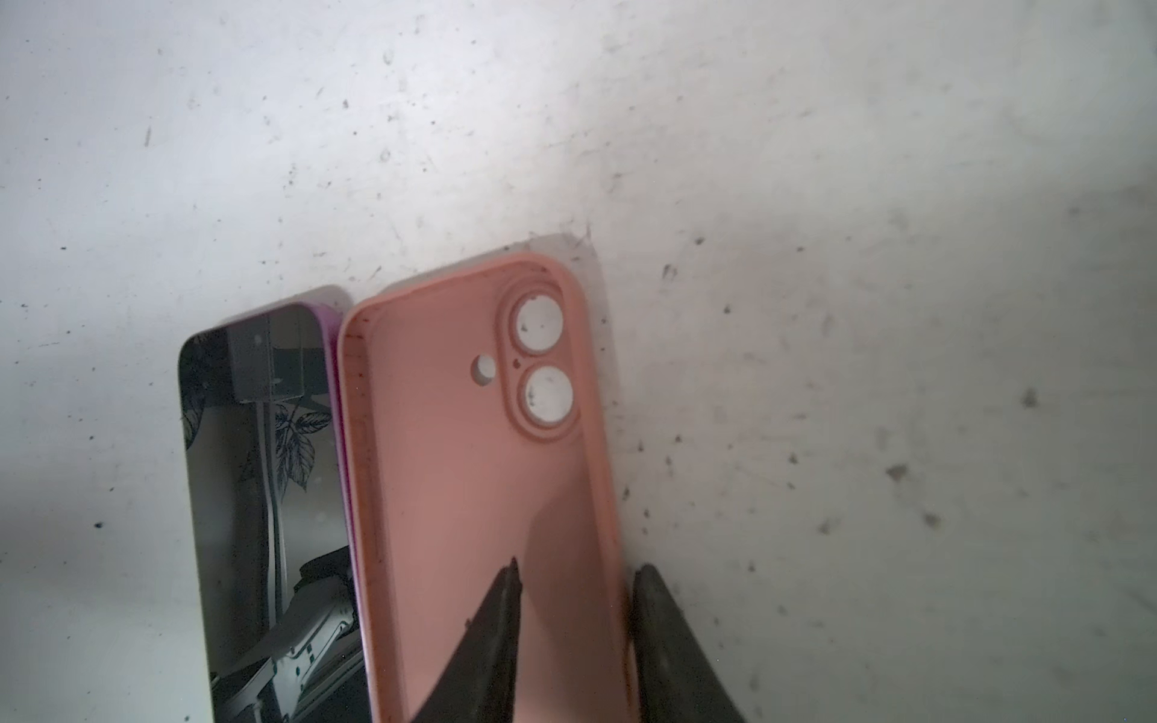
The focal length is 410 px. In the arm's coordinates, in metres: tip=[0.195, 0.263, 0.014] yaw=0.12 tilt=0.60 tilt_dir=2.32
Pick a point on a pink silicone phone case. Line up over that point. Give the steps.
Pink silicone phone case: at (476, 488)
Going straight down, the gripper lands at: (580, 575)
Offset right in the picture ≈ -0.029 m
Offset up in the picture ≈ 0.018 m
Picture right, in the arm's axes = (cos(yaw), sin(yaw)) = (cos(0.12), sin(0.12)) = (0.993, 0.120)
Picture up, in the arm's axes = (-sin(yaw), cos(yaw)) = (-0.120, 0.993)
Move = offset right · picture right + offset up · picture up = -0.029 · (0.993, 0.120) + 0.018 · (-0.120, 0.993) = (-0.031, 0.014) m
Goal = tip + move = (0.195, 0.263) + (-0.031, 0.014) = (0.164, 0.277) m
Length of the move = √((-0.031)² + 0.014²) = 0.034 m
Already lined up (within 0.02 m)? 0.034 ≥ 0.02, so no
